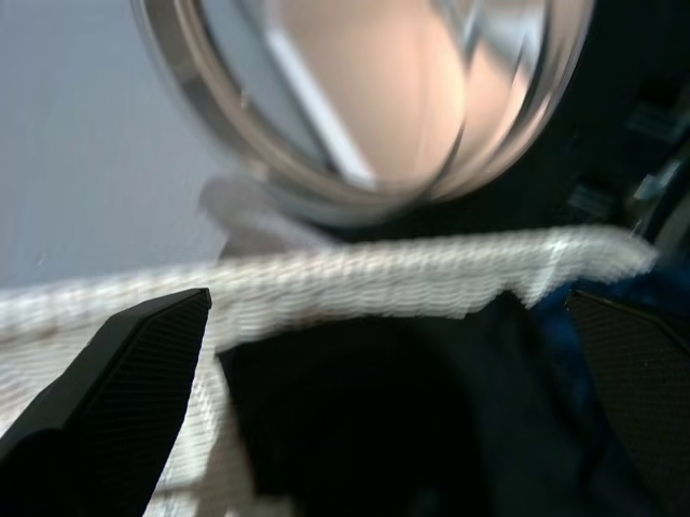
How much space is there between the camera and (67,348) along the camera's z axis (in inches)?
7.11

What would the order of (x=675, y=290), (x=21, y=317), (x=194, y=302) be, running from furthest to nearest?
(x=675, y=290) > (x=21, y=317) > (x=194, y=302)

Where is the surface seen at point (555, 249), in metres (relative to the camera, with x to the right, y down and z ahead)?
(0.144, -0.009, 0.286)

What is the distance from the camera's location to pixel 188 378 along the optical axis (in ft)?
0.314

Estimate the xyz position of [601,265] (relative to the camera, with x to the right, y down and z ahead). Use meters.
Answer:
(0.183, 0.002, 0.299)

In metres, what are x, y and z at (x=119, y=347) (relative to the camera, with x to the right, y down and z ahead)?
(-0.040, 0.015, 0.075)

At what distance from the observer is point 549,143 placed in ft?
0.847

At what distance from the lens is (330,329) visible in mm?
232

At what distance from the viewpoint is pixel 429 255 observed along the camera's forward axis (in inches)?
9.69

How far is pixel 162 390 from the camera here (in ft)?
0.279

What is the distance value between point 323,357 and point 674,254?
0.798 feet

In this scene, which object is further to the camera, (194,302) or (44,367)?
(44,367)

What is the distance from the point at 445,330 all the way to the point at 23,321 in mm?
199

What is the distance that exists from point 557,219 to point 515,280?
56mm

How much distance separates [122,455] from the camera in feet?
0.236

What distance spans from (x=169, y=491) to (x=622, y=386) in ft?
0.613

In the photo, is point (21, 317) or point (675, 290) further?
point (675, 290)

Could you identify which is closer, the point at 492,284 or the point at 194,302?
the point at 194,302

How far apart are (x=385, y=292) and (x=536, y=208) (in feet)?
0.442

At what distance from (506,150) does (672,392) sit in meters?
0.224

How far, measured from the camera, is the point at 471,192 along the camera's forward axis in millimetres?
307

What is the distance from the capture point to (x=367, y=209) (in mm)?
296

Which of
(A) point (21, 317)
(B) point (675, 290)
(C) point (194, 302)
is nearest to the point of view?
(C) point (194, 302)
